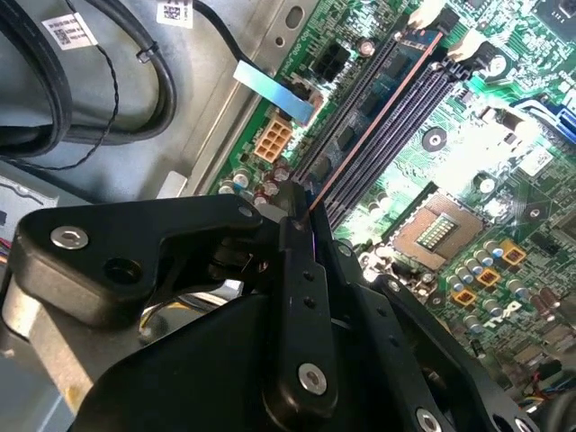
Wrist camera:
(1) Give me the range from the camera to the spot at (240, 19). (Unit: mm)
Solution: 159
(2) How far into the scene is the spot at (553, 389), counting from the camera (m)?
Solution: 0.214
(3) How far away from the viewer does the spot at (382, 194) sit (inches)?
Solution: 7.3
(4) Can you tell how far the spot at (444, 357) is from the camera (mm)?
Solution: 91
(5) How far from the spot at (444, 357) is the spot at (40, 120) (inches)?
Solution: 8.1
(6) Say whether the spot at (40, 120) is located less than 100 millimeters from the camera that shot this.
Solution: no
